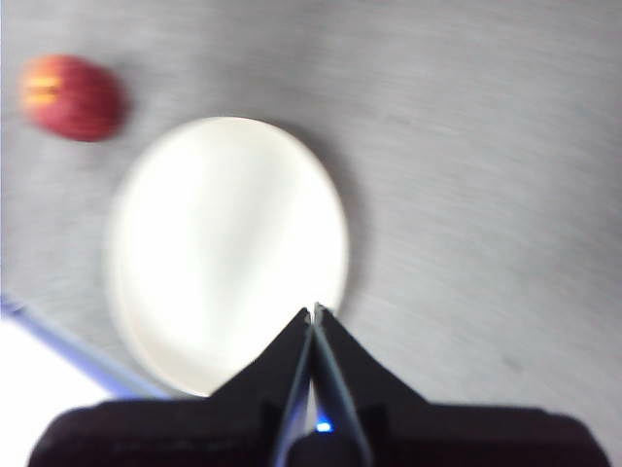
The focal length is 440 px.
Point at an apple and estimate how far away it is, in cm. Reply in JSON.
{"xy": [72, 96], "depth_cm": 35.7}
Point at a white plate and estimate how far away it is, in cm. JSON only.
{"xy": [227, 235], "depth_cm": 34.5}
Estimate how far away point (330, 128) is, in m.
0.32
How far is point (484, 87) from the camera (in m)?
0.28
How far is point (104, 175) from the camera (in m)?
0.41
